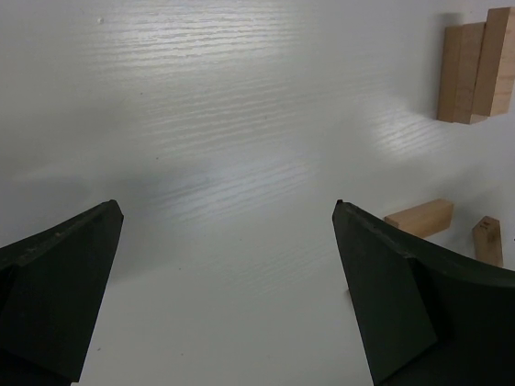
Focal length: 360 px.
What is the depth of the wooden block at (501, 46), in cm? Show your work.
True size ≈ 7.3 cm
Opposite edges: (488, 115), (509, 8)
Size in the image = √((509 - 488)² + (115 - 8)²) = 109 px
Distance = focal length × true size / size in the image = 360 × 7.3 / 109 = 24.1 cm
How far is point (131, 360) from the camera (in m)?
0.221
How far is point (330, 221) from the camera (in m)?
0.272
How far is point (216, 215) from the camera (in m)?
0.222
